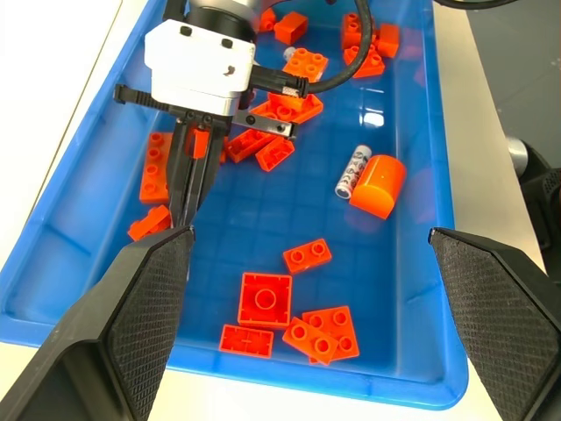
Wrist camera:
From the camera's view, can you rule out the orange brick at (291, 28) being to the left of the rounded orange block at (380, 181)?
no
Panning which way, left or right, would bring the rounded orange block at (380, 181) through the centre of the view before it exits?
right
